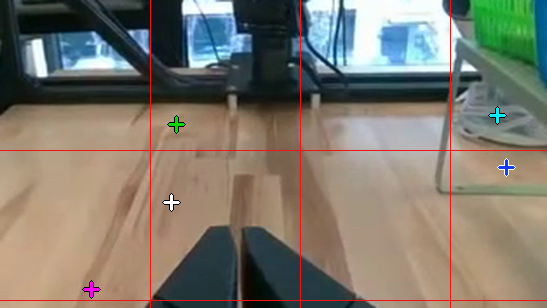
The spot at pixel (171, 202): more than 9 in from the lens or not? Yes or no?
yes
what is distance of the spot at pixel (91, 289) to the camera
14.9 in
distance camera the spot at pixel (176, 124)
27.0 in
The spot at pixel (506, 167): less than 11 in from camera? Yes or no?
no
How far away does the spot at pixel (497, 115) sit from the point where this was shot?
25.4 in
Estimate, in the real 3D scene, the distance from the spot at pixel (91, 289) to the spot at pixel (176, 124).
13.1 in
